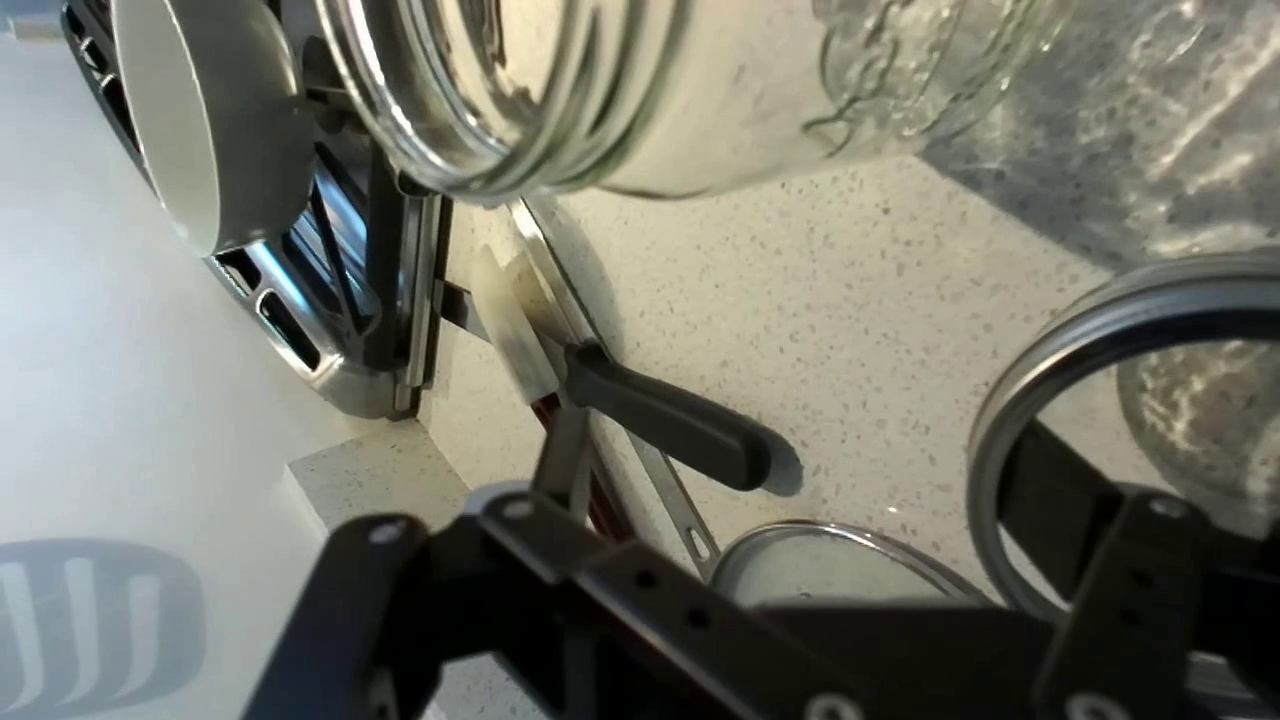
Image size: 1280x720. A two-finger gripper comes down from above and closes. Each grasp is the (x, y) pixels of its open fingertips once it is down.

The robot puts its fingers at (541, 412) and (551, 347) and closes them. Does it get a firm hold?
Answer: No

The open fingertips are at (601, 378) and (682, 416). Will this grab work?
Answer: No

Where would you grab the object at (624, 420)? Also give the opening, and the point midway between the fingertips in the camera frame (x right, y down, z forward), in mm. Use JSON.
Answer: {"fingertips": [[588, 406], [600, 333]], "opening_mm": 49, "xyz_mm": [-27, 5, 396]}

